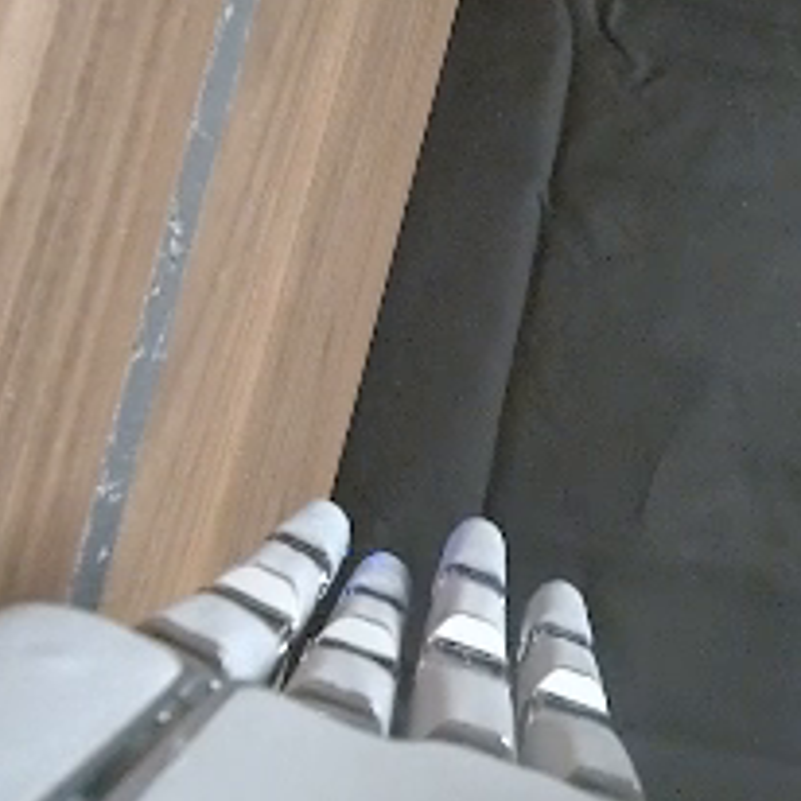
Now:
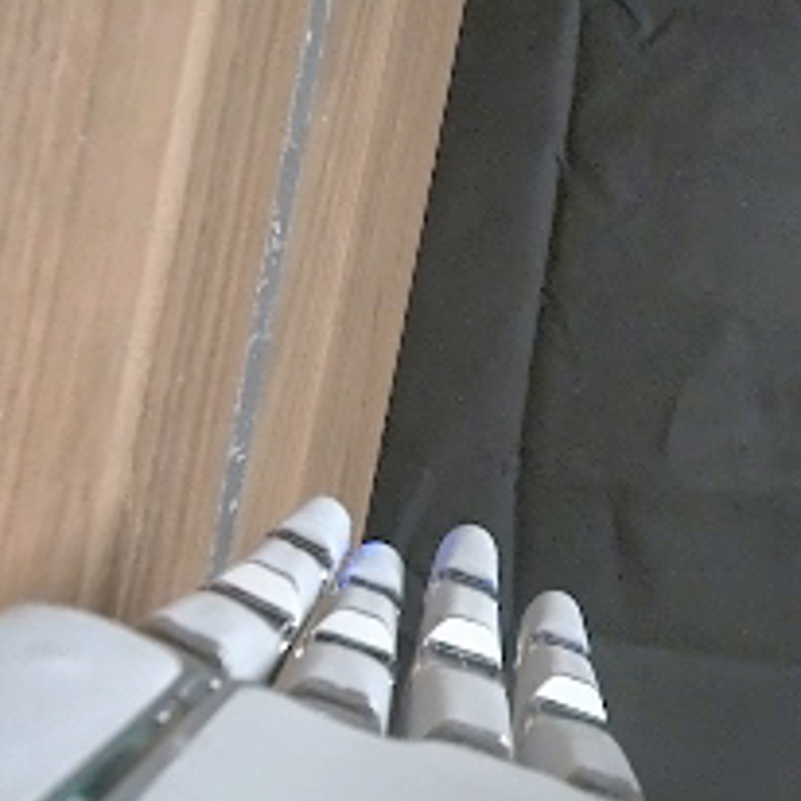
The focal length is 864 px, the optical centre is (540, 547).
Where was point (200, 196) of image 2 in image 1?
[45, 169]
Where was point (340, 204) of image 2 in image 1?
[274, 217]
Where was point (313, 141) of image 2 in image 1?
[234, 138]
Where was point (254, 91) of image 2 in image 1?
[141, 57]
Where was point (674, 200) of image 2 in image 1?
[662, 250]
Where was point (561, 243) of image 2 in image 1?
[539, 288]
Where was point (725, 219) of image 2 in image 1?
[715, 274]
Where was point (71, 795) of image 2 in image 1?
on the gripper
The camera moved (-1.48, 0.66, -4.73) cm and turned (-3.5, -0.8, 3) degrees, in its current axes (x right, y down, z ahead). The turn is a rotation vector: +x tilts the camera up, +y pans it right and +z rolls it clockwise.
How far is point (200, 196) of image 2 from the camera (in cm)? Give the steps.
In image 1: (45, 169)
Lens distortion: small, but non-square pixels can throw off triangulation
Estimated depth: about 21.7 cm
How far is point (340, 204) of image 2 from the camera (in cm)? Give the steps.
In image 1: (274, 217)
Lens distortion: small, but non-square pixels can throw off triangulation
Estimated depth: about 34.3 cm
